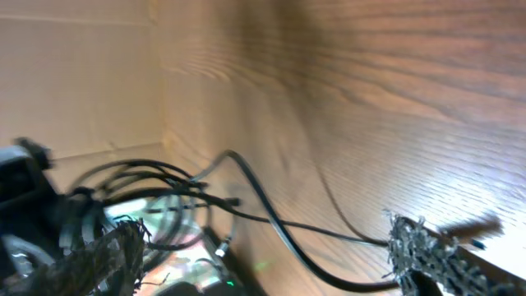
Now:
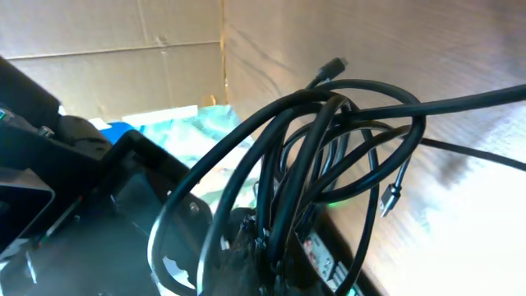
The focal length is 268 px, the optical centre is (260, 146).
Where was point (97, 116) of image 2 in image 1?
hidden
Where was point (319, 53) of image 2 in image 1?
[227, 149]
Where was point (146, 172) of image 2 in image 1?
moved
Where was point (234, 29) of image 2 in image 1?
[174, 132]
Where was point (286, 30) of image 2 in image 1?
[207, 134]
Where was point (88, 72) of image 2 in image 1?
hidden
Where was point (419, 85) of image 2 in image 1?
[277, 167]
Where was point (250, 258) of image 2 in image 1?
on the gripper
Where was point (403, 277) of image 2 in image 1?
out of view
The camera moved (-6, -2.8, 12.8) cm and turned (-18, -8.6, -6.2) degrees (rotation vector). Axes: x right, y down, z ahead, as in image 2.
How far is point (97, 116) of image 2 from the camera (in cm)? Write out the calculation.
Match in image 1: hidden, so can't triangulate
Depth by eye ~ 82.3 cm
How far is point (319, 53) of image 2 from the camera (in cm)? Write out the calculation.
Match in image 1: (227, 149)
Lens distortion: small
With the camera's turn undone = (227, 149) rotated by (18, 8.6, 6.2) degrees = (272, 61)
Disparity in x = 272 - 319 = -47 px
Pixels from centre = 272 - 260 = 12 px
Depth = (focal length * move right - pixels from centre * move ahead) / disparity = (268 * (-6) - 12 * 12.8) / (-47) = (-1608 - 153.6) / (-47) = -1761.6 / (-47) = 37.5 cm
